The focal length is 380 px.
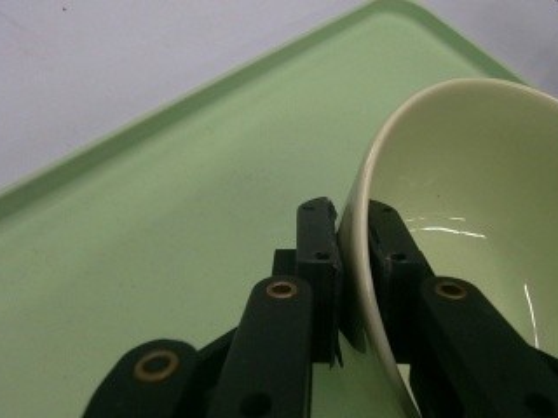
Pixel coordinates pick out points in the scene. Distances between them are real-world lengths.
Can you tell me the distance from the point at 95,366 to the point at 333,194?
0.124m

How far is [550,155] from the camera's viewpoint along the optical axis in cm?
10.7

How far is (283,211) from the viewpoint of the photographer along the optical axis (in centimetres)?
18.0

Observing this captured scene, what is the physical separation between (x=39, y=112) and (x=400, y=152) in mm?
165

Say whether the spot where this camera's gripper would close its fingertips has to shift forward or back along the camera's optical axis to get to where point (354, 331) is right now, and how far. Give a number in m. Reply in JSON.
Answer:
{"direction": "back", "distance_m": 0.037}

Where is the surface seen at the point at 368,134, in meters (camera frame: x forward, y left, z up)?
(0.217, -0.052, 0.043)

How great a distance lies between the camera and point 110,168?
17.1 cm

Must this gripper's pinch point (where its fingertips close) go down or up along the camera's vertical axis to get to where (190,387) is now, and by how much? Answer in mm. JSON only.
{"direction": "down", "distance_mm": 19}

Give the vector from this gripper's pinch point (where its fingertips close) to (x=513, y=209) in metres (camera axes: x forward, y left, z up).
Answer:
(0.013, -0.064, 0.007)

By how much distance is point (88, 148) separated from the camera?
0.162 m

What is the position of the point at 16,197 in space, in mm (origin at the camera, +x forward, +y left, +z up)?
(150, 99, 4)

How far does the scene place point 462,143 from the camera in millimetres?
113

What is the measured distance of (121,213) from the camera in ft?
0.534

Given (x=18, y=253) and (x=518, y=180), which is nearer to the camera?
(x=518, y=180)

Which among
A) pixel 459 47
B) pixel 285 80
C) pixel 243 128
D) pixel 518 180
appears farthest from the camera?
pixel 459 47

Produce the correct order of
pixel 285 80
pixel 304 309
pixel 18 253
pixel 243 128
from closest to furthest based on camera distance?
pixel 304 309
pixel 18 253
pixel 243 128
pixel 285 80

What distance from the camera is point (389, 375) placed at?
2.47 inches

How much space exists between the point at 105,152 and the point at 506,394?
167mm

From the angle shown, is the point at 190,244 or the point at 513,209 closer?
the point at 513,209

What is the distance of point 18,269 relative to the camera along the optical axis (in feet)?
0.474

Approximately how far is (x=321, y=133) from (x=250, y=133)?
1.59 inches

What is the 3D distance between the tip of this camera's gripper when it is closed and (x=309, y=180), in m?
0.083

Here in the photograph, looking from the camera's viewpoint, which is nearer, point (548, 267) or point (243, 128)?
point (548, 267)

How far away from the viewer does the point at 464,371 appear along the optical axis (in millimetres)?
48

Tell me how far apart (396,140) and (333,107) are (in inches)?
5.04

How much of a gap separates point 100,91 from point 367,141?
142 millimetres

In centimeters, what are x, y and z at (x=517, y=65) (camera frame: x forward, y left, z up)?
(29.1, -19.2, 11.6)
